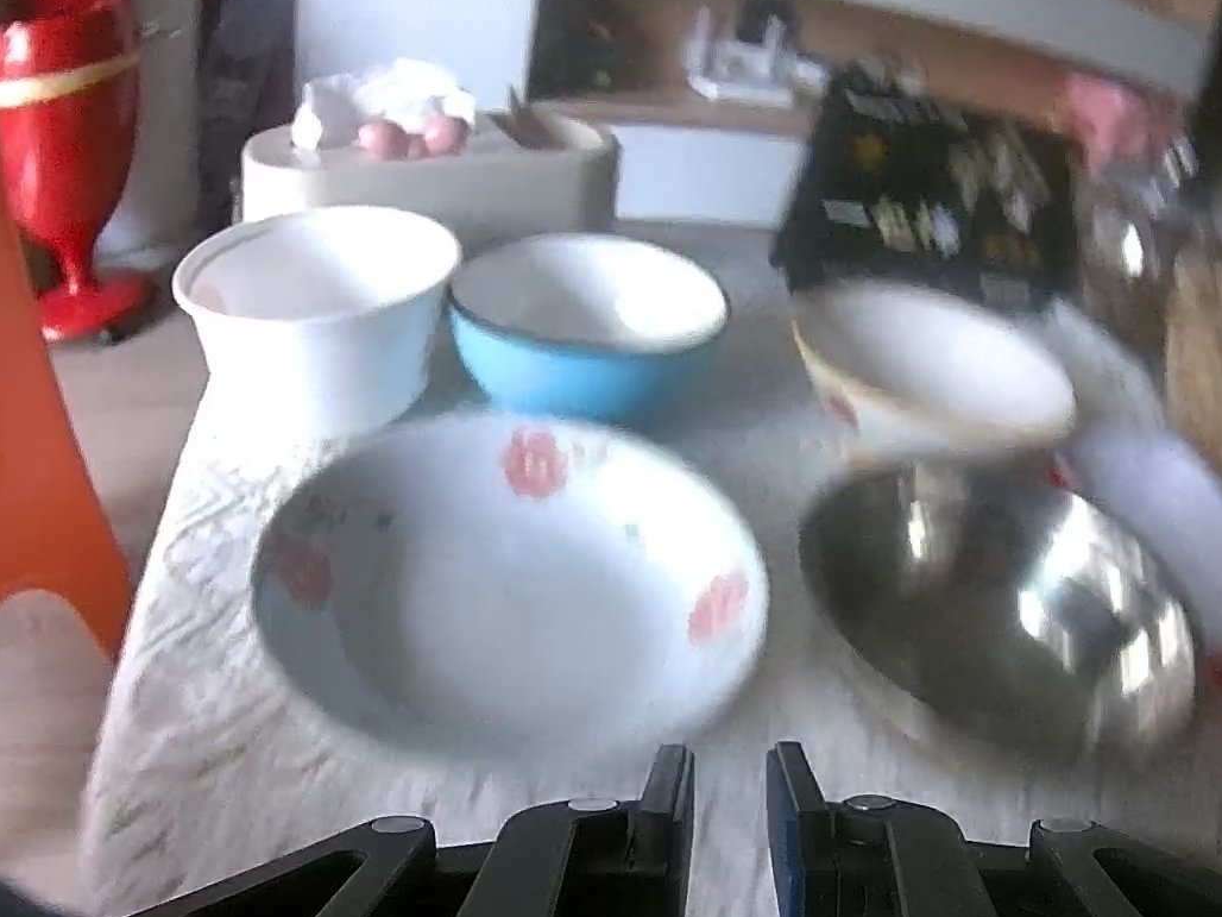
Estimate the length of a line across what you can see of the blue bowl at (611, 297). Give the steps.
Physical size ≈ 12.1 cm
Opposite edges: (451, 315), (718, 337)
Apparent size = sqrt((718 - 451)^2 + (337 - 315)^2) = 268 px
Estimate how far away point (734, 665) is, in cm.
29.3
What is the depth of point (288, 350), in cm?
34.5
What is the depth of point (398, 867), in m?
0.08
